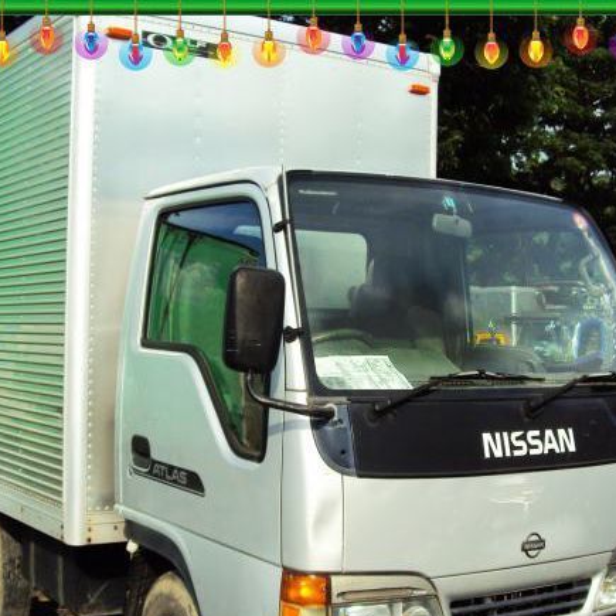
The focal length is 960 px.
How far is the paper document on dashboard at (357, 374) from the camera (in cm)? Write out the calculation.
Endpoints: (315, 372), (401, 372)
Real size ≈ 29.2 cm
Size in pixels = 401 − 315 = 86 px
Distance from the camera = focal length × real size / size in pixels = 960 × 29.2 / 86 = 326.0 cm
